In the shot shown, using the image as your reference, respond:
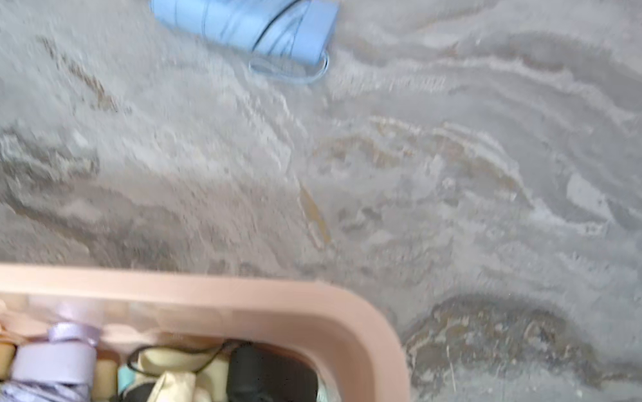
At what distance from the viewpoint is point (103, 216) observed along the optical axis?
1.030 feet

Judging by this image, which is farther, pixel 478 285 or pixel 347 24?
pixel 347 24

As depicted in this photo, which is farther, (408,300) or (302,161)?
(302,161)

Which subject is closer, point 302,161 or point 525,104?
point 302,161

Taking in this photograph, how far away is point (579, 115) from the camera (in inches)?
15.00

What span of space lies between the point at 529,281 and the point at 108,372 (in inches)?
10.96

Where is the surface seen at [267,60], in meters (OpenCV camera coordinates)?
(-0.049, -0.112, 0.379)

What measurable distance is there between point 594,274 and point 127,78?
375 mm

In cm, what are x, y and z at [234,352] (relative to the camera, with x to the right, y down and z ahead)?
(-4.6, 7.5, 22.1)

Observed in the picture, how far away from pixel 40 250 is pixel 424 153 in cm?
30.7

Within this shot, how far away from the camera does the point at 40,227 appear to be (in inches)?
12.02

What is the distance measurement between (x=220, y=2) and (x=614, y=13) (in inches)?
12.16

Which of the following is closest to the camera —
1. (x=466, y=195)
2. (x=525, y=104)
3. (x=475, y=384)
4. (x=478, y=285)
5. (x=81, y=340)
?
(x=81, y=340)

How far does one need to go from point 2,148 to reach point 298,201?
0.860 feet

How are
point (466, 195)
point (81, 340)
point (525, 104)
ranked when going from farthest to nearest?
point (525, 104), point (466, 195), point (81, 340)

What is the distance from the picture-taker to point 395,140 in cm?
36.1

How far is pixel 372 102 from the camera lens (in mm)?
372

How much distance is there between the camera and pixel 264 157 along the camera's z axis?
345 millimetres

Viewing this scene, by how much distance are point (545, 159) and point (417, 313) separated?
0.144 m

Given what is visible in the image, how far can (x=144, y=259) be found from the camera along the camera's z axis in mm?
305

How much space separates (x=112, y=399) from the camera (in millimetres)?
212

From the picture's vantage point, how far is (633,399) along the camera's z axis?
1.019 feet

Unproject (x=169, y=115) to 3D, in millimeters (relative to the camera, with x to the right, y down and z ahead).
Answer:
(-129, -68, 352)
